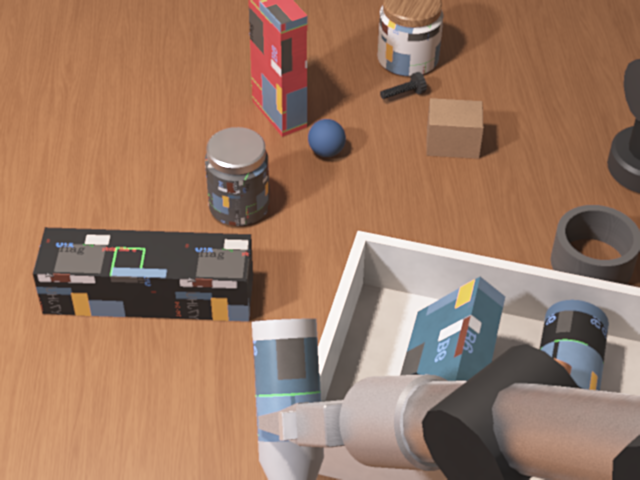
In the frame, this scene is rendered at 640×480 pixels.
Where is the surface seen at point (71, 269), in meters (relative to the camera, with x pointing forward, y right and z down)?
(1.271, -0.262, 0.031)

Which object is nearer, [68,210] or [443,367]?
[443,367]

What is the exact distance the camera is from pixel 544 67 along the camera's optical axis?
161.6 cm

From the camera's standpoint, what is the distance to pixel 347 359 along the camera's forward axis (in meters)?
1.276

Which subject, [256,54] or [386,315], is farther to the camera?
[256,54]

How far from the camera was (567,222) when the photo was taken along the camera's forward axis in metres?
1.355

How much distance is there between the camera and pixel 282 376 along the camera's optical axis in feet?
3.141

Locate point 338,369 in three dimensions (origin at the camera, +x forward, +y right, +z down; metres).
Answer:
(1.267, 0.019, 0.136)

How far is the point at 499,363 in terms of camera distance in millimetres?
780

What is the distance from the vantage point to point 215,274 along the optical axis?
4.161 ft

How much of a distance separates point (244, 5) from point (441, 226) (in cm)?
49.6

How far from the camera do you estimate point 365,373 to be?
1.264m

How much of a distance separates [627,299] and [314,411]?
502 mm

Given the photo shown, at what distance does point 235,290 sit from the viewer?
50.19 inches

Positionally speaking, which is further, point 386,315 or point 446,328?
point 386,315

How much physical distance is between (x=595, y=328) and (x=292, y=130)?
0.485 m

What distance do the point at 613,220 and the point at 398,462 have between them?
24.71 inches

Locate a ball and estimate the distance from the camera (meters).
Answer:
(326, 138), 1.458 meters
